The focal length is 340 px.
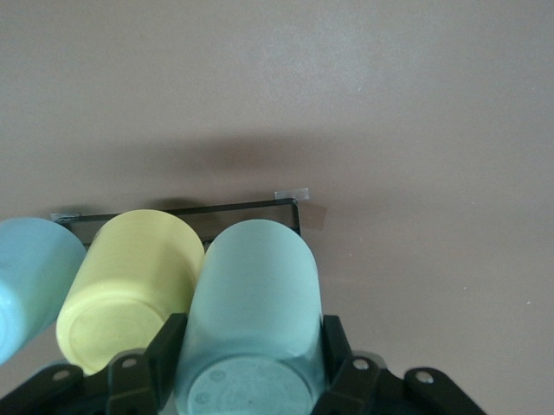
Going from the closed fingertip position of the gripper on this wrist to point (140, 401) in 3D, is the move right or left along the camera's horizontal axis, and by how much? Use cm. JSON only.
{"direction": "left", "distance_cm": 2.6}

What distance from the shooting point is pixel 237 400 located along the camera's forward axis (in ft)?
0.400

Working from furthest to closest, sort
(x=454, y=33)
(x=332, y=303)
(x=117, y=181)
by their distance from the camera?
(x=332, y=303) → (x=117, y=181) → (x=454, y=33)

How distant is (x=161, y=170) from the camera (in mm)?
297

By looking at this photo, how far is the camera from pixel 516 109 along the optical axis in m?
0.279

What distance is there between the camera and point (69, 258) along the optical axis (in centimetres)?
22.2

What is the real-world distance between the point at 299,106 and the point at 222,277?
0.177m

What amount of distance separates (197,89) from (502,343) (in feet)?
1.299

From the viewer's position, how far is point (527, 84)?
273 millimetres

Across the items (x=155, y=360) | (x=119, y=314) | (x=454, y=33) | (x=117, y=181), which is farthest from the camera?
(x=117, y=181)

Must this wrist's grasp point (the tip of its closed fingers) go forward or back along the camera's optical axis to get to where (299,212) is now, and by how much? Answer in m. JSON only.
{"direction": "forward", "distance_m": 0.145}

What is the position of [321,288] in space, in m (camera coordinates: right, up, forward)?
(0.042, -0.079, 0.333)

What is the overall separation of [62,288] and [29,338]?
0.110 ft

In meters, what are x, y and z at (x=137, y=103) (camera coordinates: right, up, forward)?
(-0.119, 0.089, 0.280)

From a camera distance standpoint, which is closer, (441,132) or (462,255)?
(441,132)

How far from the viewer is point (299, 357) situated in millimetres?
121

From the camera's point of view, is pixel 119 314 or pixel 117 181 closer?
pixel 119 314

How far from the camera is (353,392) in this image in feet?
0.320

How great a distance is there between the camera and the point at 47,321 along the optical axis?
0.643ft

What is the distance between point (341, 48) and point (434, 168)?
0.429 feet

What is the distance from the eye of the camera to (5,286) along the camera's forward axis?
0.566 ft

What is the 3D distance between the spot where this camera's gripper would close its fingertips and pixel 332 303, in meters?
0.189

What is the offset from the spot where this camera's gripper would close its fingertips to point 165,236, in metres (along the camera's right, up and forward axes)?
(-0.060, 0.043, 0.045)

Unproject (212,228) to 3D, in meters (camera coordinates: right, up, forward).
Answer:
(-0.062, -0.018, 0.312)

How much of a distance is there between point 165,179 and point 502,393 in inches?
16.87

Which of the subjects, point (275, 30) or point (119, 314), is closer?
point (119, 314)

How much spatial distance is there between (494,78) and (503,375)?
313mm
